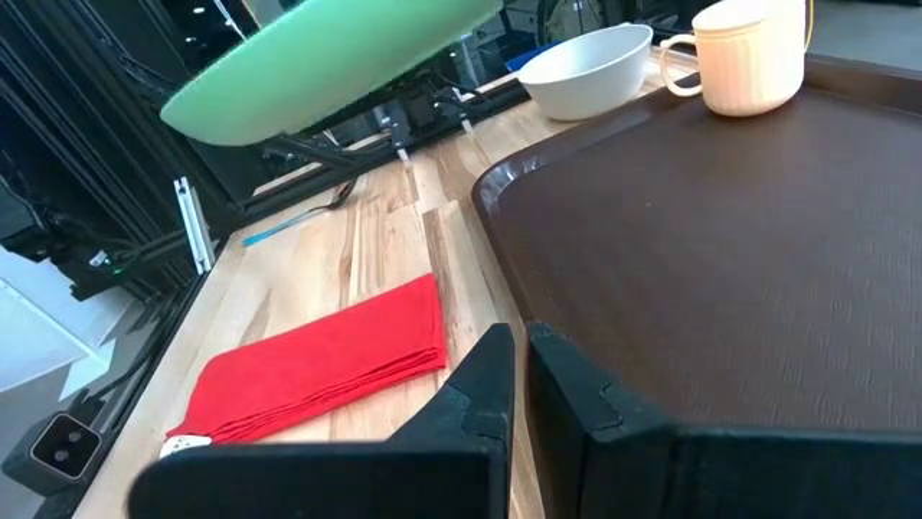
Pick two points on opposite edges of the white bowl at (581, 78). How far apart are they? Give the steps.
Real size ≈ 14.1 cm
Edge pixels: (532, 97), (649, 51)
Size in the image = √((649 − 532)² + (97 − 51)²) = 126 px
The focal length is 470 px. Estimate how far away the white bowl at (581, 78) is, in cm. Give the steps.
Distance = focal length × real size ÷ size in the image = 470 × 14.1 ÷ 126 = 52.6 cm
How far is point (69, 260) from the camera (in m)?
0.741
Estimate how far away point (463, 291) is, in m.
0.398
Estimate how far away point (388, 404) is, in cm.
32.8
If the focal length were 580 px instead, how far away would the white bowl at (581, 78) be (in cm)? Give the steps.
Distance = focal length × real size ÷ size in the image = 580 × 14.1 ÷ 126 = 64.9 cm
